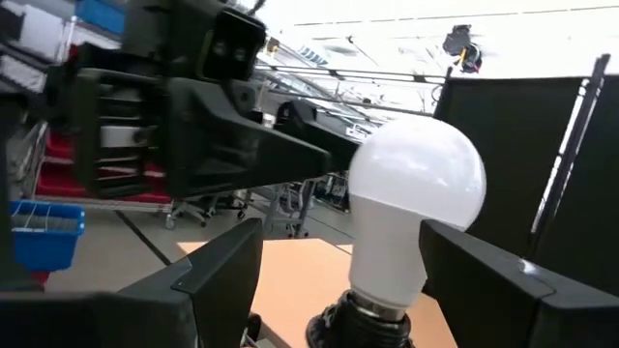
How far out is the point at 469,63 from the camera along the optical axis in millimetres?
4058

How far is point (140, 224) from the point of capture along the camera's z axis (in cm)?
319.2

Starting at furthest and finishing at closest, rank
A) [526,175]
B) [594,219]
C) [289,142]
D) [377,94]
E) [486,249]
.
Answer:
1. [377,94]
2. [526,175]
3. [594,219]
4. [289,142]
5. [486,249]

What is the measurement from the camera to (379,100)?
17.965ft

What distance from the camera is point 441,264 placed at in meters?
0.090

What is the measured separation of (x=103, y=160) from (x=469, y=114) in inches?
53.83

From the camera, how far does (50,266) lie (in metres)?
1.482

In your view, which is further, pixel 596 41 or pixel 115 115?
pixel 596 41

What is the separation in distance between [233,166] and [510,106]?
128.8 centimetres

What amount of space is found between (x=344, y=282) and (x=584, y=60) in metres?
4.066

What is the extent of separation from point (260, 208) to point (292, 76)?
9.411 feet

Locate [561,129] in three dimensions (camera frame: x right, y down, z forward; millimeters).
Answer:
(818, -153, 1014)

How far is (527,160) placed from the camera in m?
1.071

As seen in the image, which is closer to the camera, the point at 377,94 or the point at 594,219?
the point at 594,219

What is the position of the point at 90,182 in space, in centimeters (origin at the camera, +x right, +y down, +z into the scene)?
(-10.2, 0.3, 14.4)

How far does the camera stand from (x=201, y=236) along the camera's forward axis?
338.4 centimetres

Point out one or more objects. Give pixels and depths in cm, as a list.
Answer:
- bulb (416, 193): 12.5 cm

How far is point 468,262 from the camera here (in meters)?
0.077
